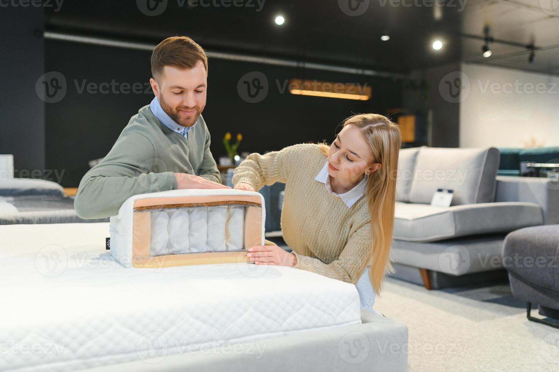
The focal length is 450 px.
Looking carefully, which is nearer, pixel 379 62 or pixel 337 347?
pixel 337 347

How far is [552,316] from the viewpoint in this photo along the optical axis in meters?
2.59

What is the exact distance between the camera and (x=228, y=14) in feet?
21.3

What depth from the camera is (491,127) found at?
33.3 feet

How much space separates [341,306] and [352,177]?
54cm

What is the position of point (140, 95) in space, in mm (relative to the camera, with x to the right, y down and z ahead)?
(-2493, -1636, 8156)

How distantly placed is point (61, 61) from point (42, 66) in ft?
8.60

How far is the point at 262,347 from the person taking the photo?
990mm

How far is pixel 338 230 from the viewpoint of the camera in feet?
5.08

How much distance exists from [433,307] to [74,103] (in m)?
6.75

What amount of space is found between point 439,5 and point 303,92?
308cm

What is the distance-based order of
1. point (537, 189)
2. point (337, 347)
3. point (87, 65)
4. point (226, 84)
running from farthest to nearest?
point (226, 84), point (87, 65), point (537, 189), point (337, 347)

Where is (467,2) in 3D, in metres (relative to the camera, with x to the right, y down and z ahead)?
(2.50, -2.43, 6.02)

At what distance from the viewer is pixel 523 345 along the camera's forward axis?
2242mm

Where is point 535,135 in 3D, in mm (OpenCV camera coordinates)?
(6081, -1205, 10773)

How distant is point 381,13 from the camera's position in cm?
643

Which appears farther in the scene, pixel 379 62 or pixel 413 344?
pixel 379 62

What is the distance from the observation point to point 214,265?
1227mm

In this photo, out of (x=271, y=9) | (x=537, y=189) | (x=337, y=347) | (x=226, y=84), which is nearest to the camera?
(x=337, y=347)

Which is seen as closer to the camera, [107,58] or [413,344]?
[413,344]

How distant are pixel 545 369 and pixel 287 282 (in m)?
1.52

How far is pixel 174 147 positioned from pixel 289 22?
5929 millimetres

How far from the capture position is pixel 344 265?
1367 mm
